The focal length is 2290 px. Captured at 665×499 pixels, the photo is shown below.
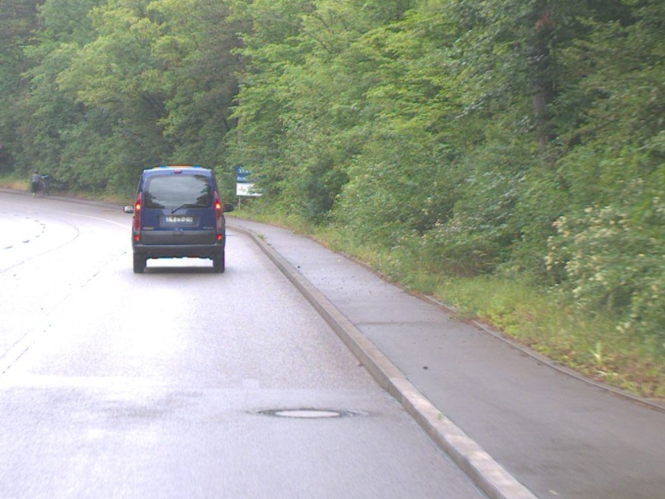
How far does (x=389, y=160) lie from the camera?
51423 mm

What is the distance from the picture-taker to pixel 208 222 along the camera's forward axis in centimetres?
3874

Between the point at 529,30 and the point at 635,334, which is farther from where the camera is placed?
the point at 529,30

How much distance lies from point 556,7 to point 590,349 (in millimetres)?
12034

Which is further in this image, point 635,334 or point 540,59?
point 540,59

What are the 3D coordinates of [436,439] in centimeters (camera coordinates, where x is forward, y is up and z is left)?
(1464, -120, -66)

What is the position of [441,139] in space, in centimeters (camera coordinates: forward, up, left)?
(4624, 219, -220)

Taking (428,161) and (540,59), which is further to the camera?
(428,161)

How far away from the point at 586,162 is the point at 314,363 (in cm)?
865

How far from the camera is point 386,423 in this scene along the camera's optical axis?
15553mm

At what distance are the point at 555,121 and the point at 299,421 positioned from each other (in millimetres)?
15930

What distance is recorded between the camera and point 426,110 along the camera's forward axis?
48.6 m

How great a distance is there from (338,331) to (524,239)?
7.98 metres

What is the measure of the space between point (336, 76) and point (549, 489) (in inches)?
2255

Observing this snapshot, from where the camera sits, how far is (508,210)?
33.0 m

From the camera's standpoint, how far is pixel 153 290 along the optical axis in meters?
32.9

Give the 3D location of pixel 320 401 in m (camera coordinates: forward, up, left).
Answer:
(17.31, -1.13, 0.09)

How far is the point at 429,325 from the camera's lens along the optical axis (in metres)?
24.2

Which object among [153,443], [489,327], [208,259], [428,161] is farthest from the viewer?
[428,161]

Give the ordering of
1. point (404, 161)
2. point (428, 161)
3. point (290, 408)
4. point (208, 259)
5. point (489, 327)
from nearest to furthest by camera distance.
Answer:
1. point (290, 408)
2. point (489, 327)
3. point (208, 259)
4. point (428, 161)
5. point (404, 161)

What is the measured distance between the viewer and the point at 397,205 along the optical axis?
4531 centimetres

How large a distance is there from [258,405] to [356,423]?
1596 mm

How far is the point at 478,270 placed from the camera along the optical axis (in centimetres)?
3310
